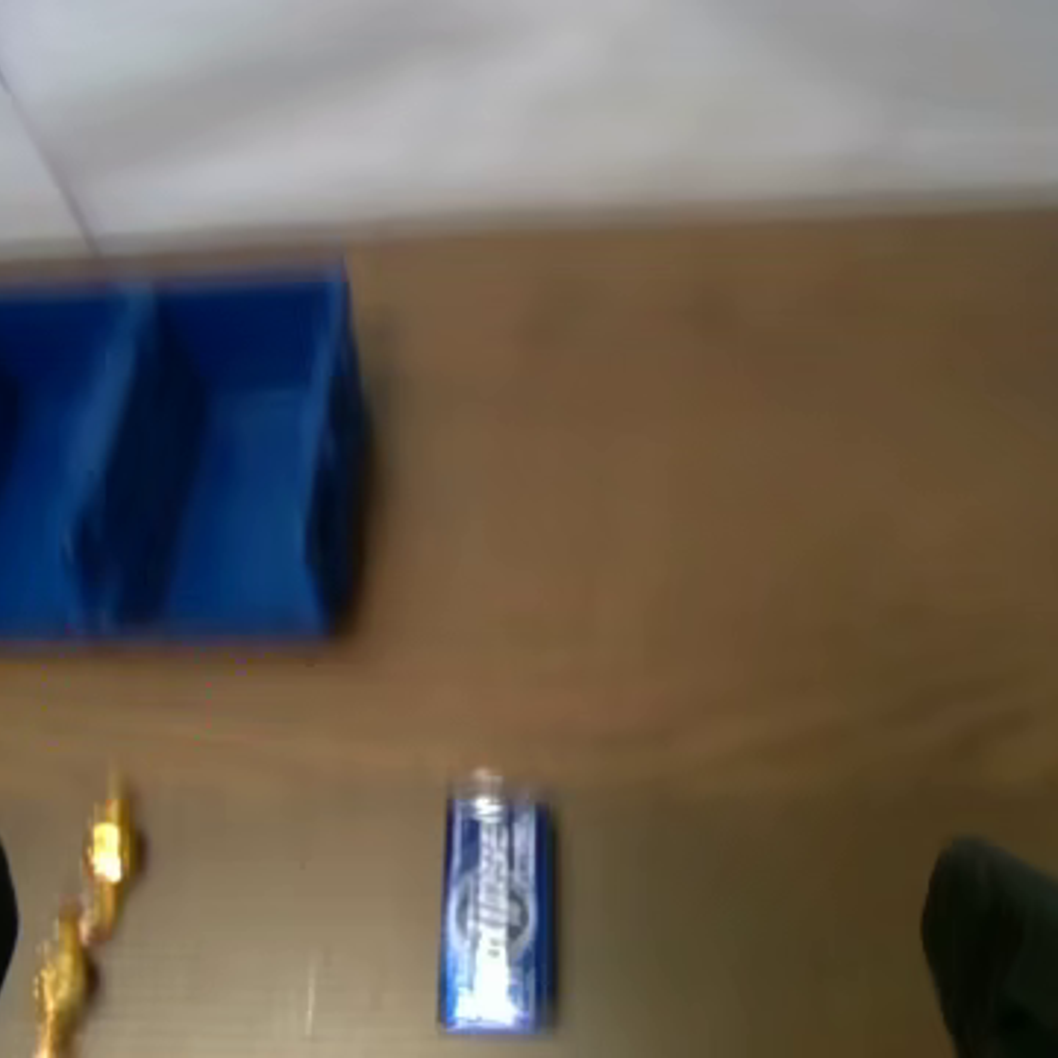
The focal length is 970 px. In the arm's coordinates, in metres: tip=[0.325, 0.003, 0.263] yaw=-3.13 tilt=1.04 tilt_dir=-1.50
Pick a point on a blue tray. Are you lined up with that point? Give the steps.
Blue tray: pixel (101, 436)
Going straight down, the gripper lands at: (550, 1037)
Error right in the picture ≈ -0.179 m
Error up in the picture ≈ 0.213 m
Picture right, in the arm's axes = (cos(yaw), sin(yaw)) = (cos(-3.13), sin(-3.13)) = (-1.000, -0.012)
Picture up, in the arm's axes = (-sin(yaw), cos(yaw)) = (0.012, -1.000)
Move = error right × picture right + error up × picture up = -0.179 × (-1.000, -0.012) + 0.213 × (0.012, -1.000) = (0.182, -0.211) m
Goal = tip + move = (0.325, 0.003) + (0.182, -0.211) = (0.507, -0.208) m
Distance to move = √(0.182² + (-0.211)²) = 0.279 m
Lined up (within 0.02 m)? 0.279 ≥ 0.02, so no
